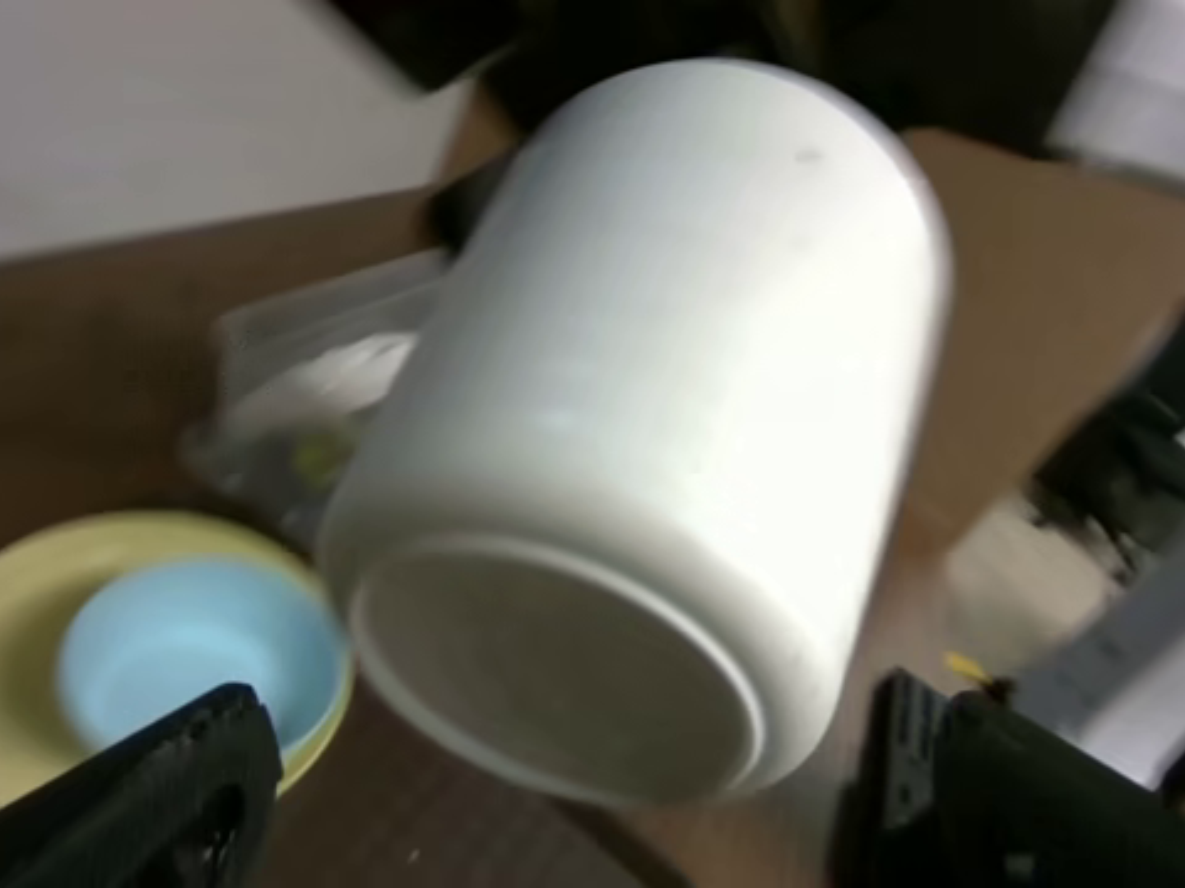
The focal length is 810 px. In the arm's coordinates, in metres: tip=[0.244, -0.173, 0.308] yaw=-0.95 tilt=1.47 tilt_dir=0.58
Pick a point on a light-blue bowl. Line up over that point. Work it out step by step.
Light-blue bowl: pixel (198, 625)
Spot straight below the gripper: (596, 729)
Offset right in the image: about -0.100 m
Offset up in the image: about 0.240 m
Image right, in the arm's axes = (cos(yaw), sin(yaw)) = (cos(-0.95), sin(-0.95)) = (0.582, -0.813)
Image up, in the arm's axes = (-sin(yaw), cos(yaw)) = (0.813, 0.582)
Move = offset right * image right + offset up * image up = -0.100 * (0.582, -0.813) + 0.240 * (0.813, 0.582) = (0.137, 0.221) m
New position = tip + move = (0.244, -0.173) + (0.137, 0.221) = (0.381, 0.048) m
Distance to move = sqrt(0.137^2 + 0.221^2) = 0.260 m
Lined up already (within 0.02 m)? 0.260 >= 0.02, so no
